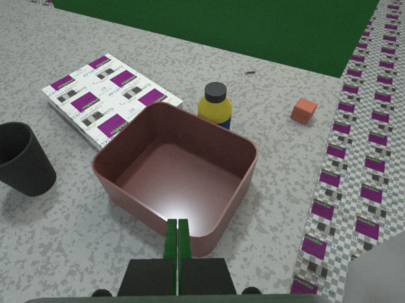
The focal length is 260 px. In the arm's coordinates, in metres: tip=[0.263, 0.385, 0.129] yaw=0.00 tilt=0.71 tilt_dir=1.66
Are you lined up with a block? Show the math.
Block: at (303, 110)
Where the gripper would land if lowered vertically: (191, 290)
Offset right in the picture: about 0.192 m
Offset up in the picture: about 0.250 m
Picture right, in the arm's axes = (cos(yaw), sin(yaw)) = (cos(0.00), sin(0.00)) = (1.000, 0.000)
Picture up, in the arm's axes = (-sin(yaw), cos(yaw)) = (0.000, 1.000)
Move = offset right * picture right + offset up * picture up = 0.192 * (1.000, 0.000) + 0.250 * (0.000, 1.000) = (0.192, 0.250) m
New position = tip + move = (0.263, 0.385) + (0.192, 0.250) = (0.455, 0.635) m
Distance to move = sqrt(0.192^2 + 0.250^2) = 0.315 m
Lined up (within 0.02 m)? 0.315 >= 0.02, so no
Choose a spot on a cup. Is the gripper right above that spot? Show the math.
Cup: at (20, 170)
Where the gripper would land if lowered vertically: (191, 290)
Offset right in the picture: about -0.209 m
Offset up in the picture: about 0.127 m
Picture right, in the arm's axes = (cos(yaw), sin(yaw)) = (cos(0.00), sin(0.00)) = (1.000, 0.000)
Picture up, in the arm's axes = (-sin(yaw), cos(yaw)) = (0.000, 1.000)
Move = offset right * picture right + offset up * picture up = -0.209 * (1.000, 0.000) + 0.127 * (0.000, 1.000) = (-0.209, 0.127) m
New position = tip + move = (0.263, 0.385) + (-0.209, 0.127) = (0.054, 0.512) m
Distance to move = sqrt((-0.209)^2 + 0.127^2) = 0.245 m
Lined up (within 0.02 m)? 0.245 >= 0.02, so no
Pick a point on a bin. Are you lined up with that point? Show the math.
Bin: at (177, 172)
Where the gripper would land if lowered vertically: (191, 290)
Offset right in the picture: about -0.016 m
Offset up in the picture: about 0.157 m
Picture right, in the arm's axes = (cos(yaw), sin(yaw)) = (cos(0.00), sin(0.00)) = (1.000, 0.000)
Picture up, in the arm's axes = (-sin(yaw), cos(yaw)) = (0.000, 1.000)
Move = offset right * picture right + offset up * picture up = -0.016 * (1.000, 0.000) + 0.157 * (0.000, 1.000) = (-0.016, 0.157) m
New position = tip + move = (0.263, 0.385) + (-0.016, 0.157) = (0.247, 0.542) m
Distance to move = sqrt((-0.016)^2 + 0.157^2) = 0.158 m
Lined up (within 0.02 m)? 0.158 >= 0.02, so no
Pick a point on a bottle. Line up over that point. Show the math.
Bottle: at (216, 105)
Where the gripper would land if lowered vertically: (191, 290)
Offset right in the picture: about 0.043 m
Offset up in the picture: about 0.208 m
Picture right, in the arm's axes = (cos(yaw), sin(yaw)) = (cos(0.00), sin(0.00)) = (1.000, 0.000)
Picture up, in the arm's axes = (-sin(yaw), cos(yaw)) = (0.000, 1.000)
Move = offset right * picture right + offset up * picture up = 0.043 * (1.000, 0.000) + 0.208 * (0.000, 1.000) = (0.043, 0.208) m
New position = tip + move = (0.263, 0.385) + (0.043, 0.208) = (0.306, 0.593) m
Distance to move = sqrt(0.043^2 + 0.208^2) = 0.212 m
Lined up before the move (within 0.02 m)? 0.212 >= 0.02, so no
